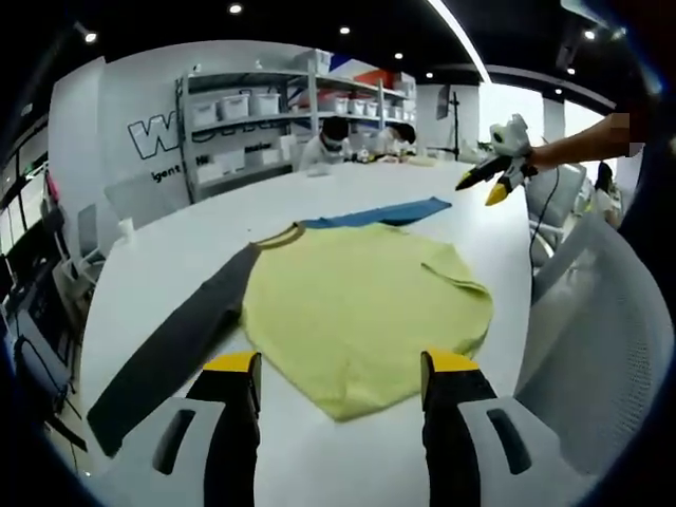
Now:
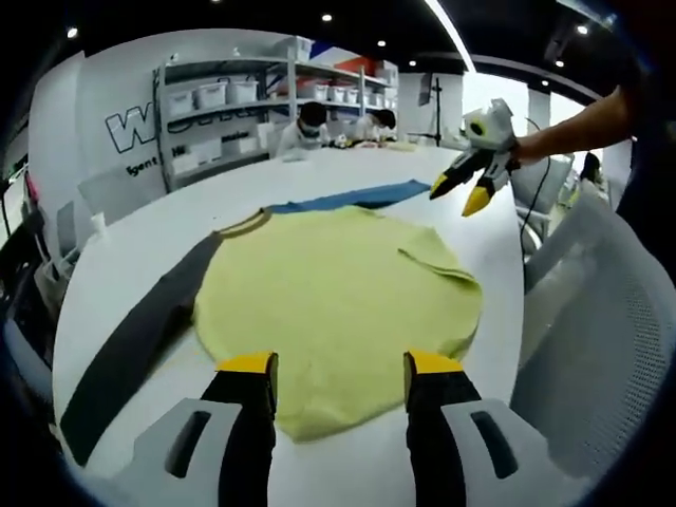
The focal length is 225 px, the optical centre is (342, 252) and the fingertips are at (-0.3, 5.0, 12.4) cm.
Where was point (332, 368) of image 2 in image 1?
[364, 362]
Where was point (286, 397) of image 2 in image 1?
[329, 385]
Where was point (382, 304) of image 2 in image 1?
[407, 310]
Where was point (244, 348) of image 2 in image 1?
[290, 346]
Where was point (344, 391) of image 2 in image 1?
[375, 380]
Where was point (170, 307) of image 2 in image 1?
[220, 311]
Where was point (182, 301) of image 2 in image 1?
[227, 306]
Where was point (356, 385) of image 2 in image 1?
[386, 375]
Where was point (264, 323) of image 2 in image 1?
[306, 326]
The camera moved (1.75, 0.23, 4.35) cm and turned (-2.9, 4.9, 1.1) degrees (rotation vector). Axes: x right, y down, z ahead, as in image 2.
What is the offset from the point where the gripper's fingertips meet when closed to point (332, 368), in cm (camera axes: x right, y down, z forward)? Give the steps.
Same point in image 1: (364, 362)
Lens distortion: small
With the camera's turn undone = (364, 362) rotated by (2.9, -4.9, -1.1) degrees = (346, 347)
Parallax in y = 347 - 368 = -21 px
Pixels from centre = 347 - 252 = 95 px
Depth = (focal length * move down - pixels from centre * move ahead) / parallax = (225 * 0.23 - 95 * 4.35) / (-21) = (51.75 - 413.25) / (-21) = -361.5 / (-21) = 17.2 cm
Right of the camera: about -0.8 cm
Down from the camera: about 9.7 cm
From the fingertips = (right, down, depth) - fingertips = (-0.8, 9.7, 17.2) - (-0.3, 5.0, 12.4) = (-0.5, 4.7, 4.8) cm
Between the fingers? no
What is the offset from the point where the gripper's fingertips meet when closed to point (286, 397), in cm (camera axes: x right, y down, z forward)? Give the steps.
Same point in image 1: (329, 385)
Lens distortion: too large to triangulate
Depth: about 14.5 cm
Right of the camera: about -4.3 cm
Down from the camera: about 11.3 cm
From the fingertips = (right, down, depth) - fingertips = (-4.3, 11.3, 14.5) - (-0.3, 5.0, 12.4) = (-4.0, 6.3, 2.1) cm
Between the fingers? no
